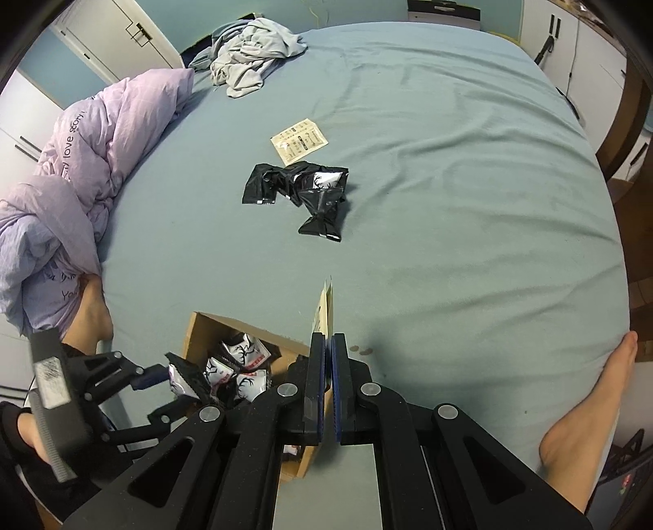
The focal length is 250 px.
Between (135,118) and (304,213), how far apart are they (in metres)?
0.581

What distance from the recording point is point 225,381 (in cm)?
24.9

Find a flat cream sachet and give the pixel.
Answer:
[327,310]

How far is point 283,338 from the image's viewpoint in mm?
282

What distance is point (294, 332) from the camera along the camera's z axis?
0.980 feet

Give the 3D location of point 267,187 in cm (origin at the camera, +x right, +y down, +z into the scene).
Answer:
(-8.6, -13.1, 35.2)

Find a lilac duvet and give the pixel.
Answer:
(82, 163)

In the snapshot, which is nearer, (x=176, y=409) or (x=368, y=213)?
(x=176, y=409)

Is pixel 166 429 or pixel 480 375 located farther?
pixel 480 375

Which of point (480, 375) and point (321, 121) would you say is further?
point (321, 121)

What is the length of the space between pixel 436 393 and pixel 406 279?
0.136m

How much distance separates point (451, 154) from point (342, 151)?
6.44 inches

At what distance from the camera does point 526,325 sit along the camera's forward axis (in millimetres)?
223

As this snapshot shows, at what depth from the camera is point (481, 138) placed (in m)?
0.290

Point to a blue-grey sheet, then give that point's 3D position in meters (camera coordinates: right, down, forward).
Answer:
(449, 184), at (0.165, -0.122, 0.292)

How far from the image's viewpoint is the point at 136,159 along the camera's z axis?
0.515 m

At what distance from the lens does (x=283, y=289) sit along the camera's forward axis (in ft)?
1.038

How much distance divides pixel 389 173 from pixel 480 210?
13.4 centimetres

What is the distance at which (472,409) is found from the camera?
22.0 centimetres

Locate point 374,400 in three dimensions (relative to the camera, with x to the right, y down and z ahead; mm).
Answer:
(15, 40, 72)
